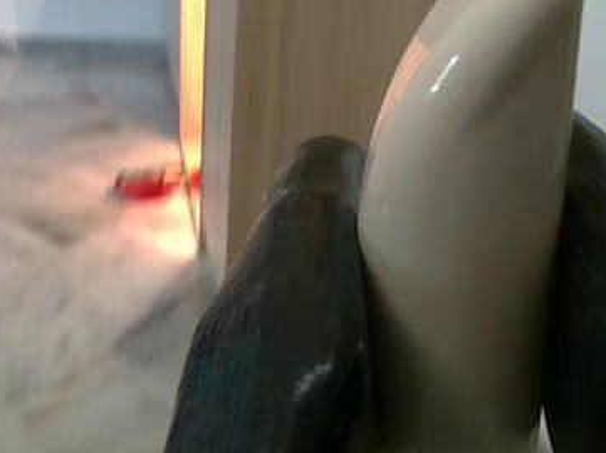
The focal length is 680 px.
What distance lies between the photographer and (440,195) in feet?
0.196

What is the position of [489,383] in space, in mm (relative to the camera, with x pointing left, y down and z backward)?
(-19, 16, -68)

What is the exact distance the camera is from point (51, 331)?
123.3cm

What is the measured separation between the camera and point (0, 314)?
1.258 m

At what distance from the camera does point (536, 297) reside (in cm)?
6.5

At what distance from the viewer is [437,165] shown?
2.32 inches

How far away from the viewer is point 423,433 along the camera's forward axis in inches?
2.89

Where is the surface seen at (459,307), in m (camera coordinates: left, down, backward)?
(-0.015, 0.008, -0.064)

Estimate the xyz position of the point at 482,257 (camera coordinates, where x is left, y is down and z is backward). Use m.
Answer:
(-0.017, 0.003, -0.061)

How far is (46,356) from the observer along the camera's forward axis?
1174 mm

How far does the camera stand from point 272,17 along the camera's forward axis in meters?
0.929

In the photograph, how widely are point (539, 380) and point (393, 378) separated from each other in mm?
16

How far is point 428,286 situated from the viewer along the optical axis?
0.063 meters

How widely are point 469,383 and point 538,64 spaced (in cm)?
3.3

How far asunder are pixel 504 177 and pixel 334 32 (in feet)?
3.081

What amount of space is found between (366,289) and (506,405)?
0.78 inches

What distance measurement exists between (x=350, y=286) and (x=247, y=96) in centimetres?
93.8
